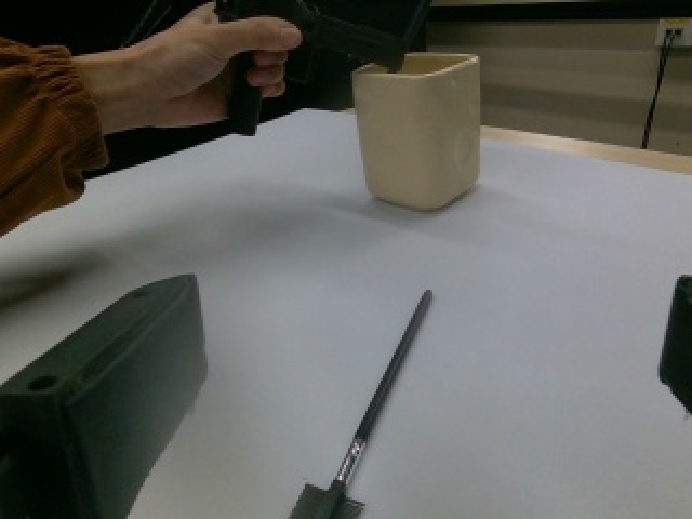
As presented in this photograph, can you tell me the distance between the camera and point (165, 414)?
0.247 feet

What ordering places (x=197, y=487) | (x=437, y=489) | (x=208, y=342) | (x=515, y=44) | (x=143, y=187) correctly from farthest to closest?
(x=515, y=44) > (x=143, y=187) > (x=208, y=342) > (x=197, y=487) > (x=437, y=489)

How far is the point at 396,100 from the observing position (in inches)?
13.47

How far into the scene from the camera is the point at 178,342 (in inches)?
3.07

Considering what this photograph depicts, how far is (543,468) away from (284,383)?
0.426ft

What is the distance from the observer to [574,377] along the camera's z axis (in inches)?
8.54

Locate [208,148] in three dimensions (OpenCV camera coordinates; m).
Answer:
(-0.176, -0.144, 0.625)

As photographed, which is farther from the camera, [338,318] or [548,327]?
[338,318]

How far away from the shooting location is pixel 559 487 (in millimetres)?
173

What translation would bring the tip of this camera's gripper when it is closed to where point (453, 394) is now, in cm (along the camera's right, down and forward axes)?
(3.2, 5.7, 11.0)

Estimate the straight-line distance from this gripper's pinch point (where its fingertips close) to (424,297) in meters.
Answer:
0.176

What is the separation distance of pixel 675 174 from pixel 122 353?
455 mm

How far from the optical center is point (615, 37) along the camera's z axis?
1.268 meters

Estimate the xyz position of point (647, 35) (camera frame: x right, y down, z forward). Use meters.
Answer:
(0.827, -0.615, 1.208)

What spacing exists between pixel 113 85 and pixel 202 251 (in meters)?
0.131

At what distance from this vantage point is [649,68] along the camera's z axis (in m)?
1.235

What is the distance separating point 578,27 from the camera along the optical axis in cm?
132.2

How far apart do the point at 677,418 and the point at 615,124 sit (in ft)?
4.741

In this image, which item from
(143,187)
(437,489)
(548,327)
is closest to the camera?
(437,489)

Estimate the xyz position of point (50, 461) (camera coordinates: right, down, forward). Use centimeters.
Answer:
(-3.4, 2.3, 5.7)

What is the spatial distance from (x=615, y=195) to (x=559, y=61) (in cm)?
126.8

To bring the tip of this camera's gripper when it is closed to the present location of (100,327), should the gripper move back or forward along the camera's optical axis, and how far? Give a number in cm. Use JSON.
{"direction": "back", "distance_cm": 4.2}

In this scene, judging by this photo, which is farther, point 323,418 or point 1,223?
point 1,223

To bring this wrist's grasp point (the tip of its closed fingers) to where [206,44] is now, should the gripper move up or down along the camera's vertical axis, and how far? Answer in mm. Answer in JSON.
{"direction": "up", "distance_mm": 152}

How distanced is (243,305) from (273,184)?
0.205 metres

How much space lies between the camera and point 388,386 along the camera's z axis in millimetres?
230

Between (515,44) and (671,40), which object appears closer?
(671,40)
